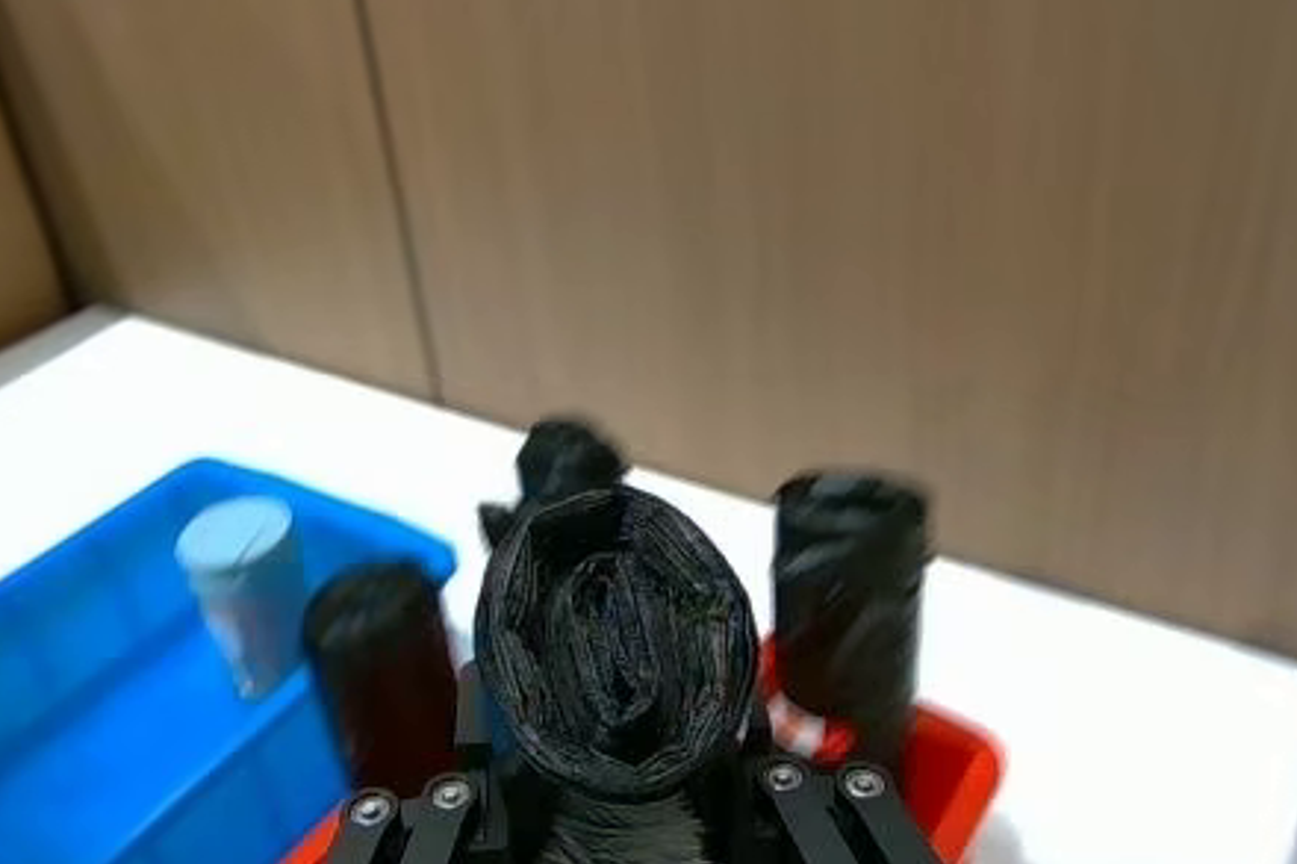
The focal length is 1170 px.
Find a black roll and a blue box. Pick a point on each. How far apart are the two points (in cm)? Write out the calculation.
Black roll: pixel (372, 620), depth: about 31.9 cm
Blue box: pixel (28, 815), depth: about 48.1 cm
Offset across the image: about 21.3 cm
Depth offset = 48.1 - 31.9 = 16.2 cm
Distance = sqrt(offset across the image^2 + depth offset^2) = sqrt(21.3^2 + 16.2^2) = 26.8 cm
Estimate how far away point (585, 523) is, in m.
0.148
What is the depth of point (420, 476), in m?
0.680
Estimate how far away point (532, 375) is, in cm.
68.1
